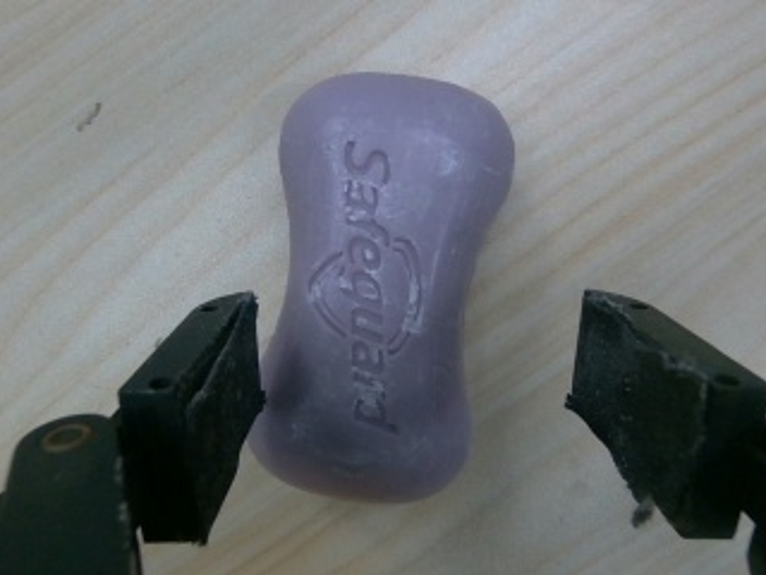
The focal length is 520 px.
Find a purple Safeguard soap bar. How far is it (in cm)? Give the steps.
Position in the image: (398, 149)
Endpoints: (363, 499), (404, 77)
Span in pixels = sqrt((404 - 363)^2 + (499 - 77)^2) = 424 px
Actual span: about 9.1 cm
Depth = focal length * actual span / span in pixels = 520 * 9.1 / 424 = 11.2 cm
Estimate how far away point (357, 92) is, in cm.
10.9
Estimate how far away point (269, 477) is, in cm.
13.7
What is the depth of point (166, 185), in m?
0.136
